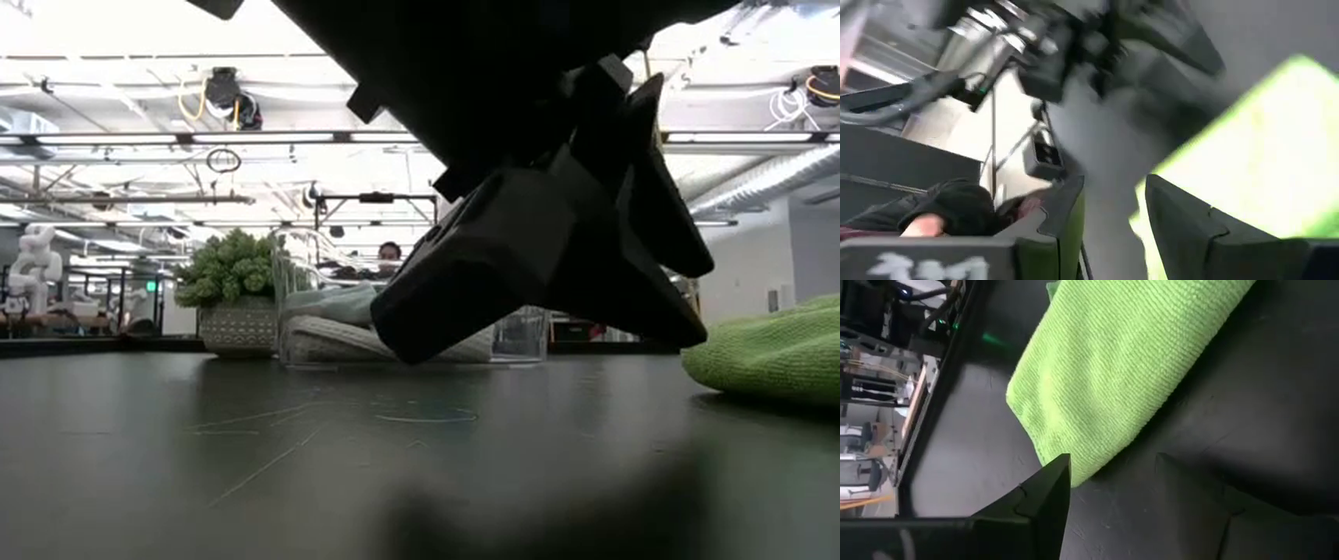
Question: How much larger is the depth of pixel (x=1172, y=398) than that of pixel (x=1283, y=437) in mm?
Answer: 36

Question: Compared with pixel (x=880, y=383), is pixel (x=1321, y=363) farther from the camera?
Answer: no

Question: Of pixel (x=1267, y=342) and pixel (x=882, y=380), which lies nearer to the camera?
Answer: pixel (x=1267, y=342)

Question: At what distance from the camera does pixel (x=1098, y=324) appear in mm?
Answer: 139

Question: Can you measure pixel (x=1098, y=324) to pixel (x=1267, y=342) in mm?
Answer: 81

Question: What's the straight distance from pixel (x=1283, y=437) over to pixel (x=1321, y=363) in mm?
Answer: 31

